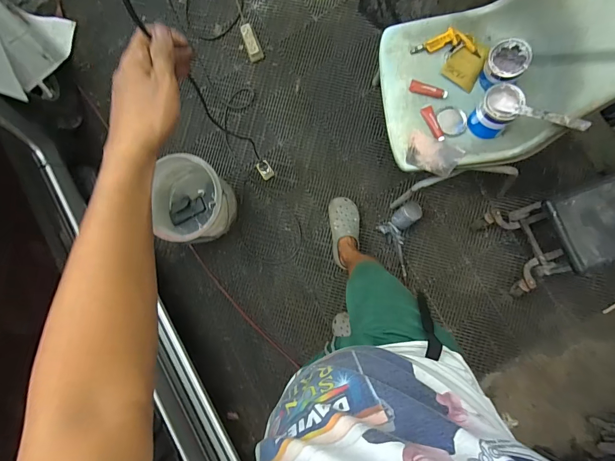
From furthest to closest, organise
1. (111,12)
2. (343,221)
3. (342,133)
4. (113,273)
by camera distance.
1. (111,12)
2. (342,133)
3. (343,221)
4. (113,273)

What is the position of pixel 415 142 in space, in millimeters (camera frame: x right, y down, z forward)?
(314, -256, 1015)

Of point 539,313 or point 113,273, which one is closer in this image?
point 113,273

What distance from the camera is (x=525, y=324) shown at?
1.374 m

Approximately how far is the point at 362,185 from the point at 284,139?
1.275 ft

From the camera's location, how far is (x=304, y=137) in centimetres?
150.2

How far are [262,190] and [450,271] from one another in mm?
836

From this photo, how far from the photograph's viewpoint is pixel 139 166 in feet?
1.122

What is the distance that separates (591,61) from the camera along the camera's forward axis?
0.770 metres

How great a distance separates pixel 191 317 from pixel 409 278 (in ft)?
3.045

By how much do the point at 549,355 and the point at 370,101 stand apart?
4.051ft

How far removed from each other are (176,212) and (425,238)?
0.998 meters

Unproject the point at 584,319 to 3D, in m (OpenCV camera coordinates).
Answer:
(1.077, 0.347, 1.361)

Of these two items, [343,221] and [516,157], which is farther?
[343,221]

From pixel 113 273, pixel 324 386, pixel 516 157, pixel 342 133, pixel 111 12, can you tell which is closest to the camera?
pixel 113 273

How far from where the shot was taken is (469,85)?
3.428ft

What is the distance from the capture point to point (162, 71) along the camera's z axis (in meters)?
0.356

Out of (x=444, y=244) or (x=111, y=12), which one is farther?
(x=111, y=12)

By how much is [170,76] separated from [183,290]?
127.7 cm

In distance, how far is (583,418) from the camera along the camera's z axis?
1.319 m

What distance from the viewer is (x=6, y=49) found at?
3.977 ft

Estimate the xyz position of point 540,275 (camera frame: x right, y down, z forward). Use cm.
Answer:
(82.6, 16.0, 124.3)

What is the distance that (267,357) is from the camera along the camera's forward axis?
1446 millimetres
